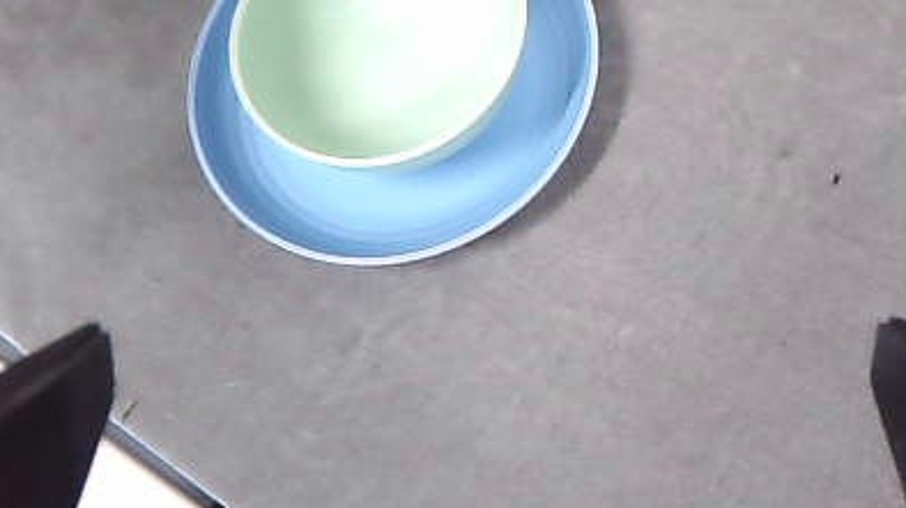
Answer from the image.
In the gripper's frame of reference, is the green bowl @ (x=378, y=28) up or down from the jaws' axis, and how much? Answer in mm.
In the gripper frame, the vertical correction needed to align with the green bowl @ (x=378, y=28) is 78 millimeters down.
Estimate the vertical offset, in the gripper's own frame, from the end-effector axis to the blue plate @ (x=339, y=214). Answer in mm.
The TCP, moving up or down in the tool frame to center on the blue plate @ (x=339, y=214), needs to go 148 millimeters down.
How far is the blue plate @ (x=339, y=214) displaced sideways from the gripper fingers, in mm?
For the blue plate @ (x=339, y=214): 71 millimeters to the left.
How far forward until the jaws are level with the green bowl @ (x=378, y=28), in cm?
38.9 centimeters along the approach axis.
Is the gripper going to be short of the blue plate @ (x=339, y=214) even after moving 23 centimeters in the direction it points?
yep
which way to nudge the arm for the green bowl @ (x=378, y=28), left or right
left
